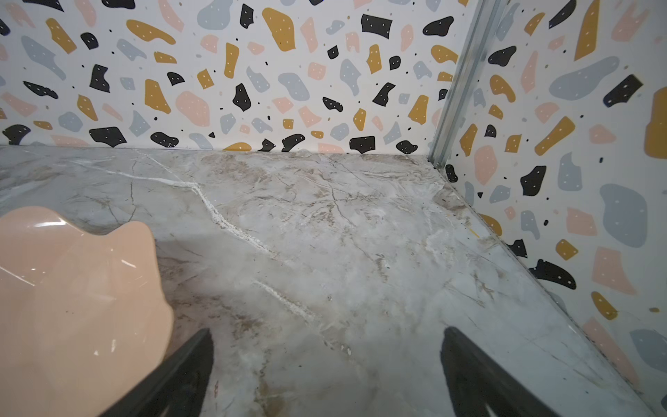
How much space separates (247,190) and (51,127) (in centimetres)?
41.3

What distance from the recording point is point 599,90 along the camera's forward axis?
0.26 metres

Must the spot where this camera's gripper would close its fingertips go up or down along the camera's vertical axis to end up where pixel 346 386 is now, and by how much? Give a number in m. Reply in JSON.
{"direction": "down", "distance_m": 0.073}

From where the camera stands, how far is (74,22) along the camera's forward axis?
354 mm

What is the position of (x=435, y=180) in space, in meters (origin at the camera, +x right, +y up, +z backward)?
(0.187, 0.039, -0.409)

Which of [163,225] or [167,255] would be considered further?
[163,225]

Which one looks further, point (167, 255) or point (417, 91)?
point (417, 91)

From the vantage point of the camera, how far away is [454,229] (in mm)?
313

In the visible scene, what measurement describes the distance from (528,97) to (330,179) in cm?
30.8

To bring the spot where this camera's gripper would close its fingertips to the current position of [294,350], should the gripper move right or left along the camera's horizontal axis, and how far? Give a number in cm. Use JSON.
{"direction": "left", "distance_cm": 2.5}

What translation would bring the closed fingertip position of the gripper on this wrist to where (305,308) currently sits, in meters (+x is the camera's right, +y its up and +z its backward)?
(-0.019, -0.038, -0.119)

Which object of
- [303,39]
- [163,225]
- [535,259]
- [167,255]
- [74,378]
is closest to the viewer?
[74,378]

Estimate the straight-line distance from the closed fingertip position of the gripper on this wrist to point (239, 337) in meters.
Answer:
0.13

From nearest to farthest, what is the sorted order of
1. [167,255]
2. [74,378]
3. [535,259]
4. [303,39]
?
1. [74,378]
2. [167,255]
3. [535,259]
4. [303,39]

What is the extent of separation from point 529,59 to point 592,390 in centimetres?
36.9

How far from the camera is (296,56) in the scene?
40.7 cm

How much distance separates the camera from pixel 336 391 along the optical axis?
16.7 centimetres

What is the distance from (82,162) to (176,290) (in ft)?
1.07

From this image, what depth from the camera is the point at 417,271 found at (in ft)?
0.84

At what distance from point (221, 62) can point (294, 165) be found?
20.4 cm

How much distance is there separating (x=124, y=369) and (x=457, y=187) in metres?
0.54

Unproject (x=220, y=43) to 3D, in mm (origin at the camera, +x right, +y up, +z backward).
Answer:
(-176, 249, -386)

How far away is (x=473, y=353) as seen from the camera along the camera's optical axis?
0.08m

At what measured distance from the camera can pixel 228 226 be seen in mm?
286

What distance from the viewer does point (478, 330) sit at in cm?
20.9

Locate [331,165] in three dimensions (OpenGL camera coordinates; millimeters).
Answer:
(7, 68, -428)

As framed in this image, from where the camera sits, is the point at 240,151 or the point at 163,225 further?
the point at 240,151
